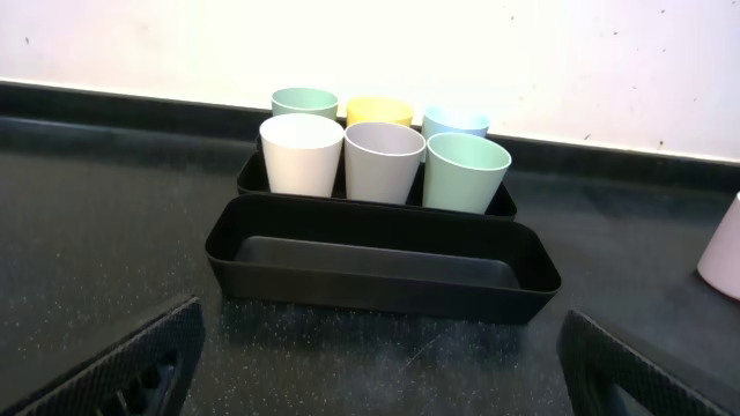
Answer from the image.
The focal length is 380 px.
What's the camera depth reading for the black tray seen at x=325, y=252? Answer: 33.1 centimetres.
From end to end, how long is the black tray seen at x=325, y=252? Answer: 25.9 centimetres.
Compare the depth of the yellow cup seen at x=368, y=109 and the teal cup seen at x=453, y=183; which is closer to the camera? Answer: The teal cup.
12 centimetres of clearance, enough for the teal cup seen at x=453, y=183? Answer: Yes.
